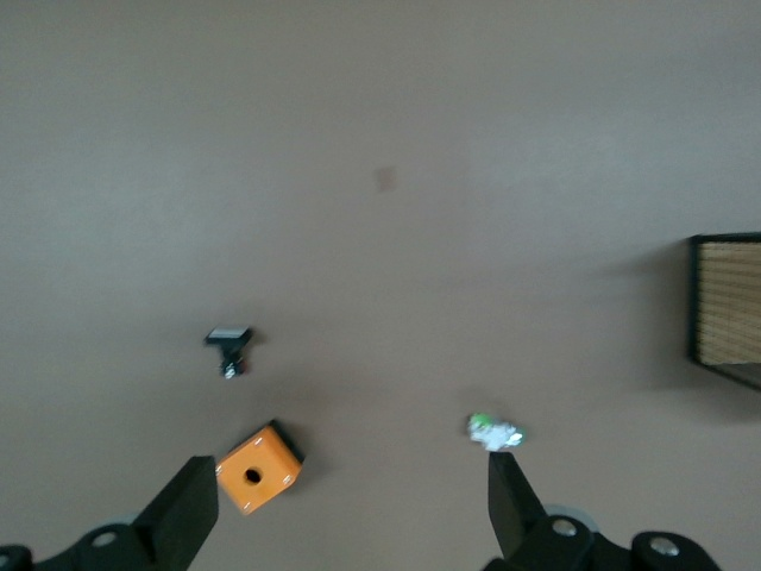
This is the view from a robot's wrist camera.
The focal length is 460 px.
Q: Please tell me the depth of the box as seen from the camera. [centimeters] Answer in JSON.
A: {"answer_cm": 55.5}
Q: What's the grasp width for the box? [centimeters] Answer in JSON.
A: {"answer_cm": 9.4}
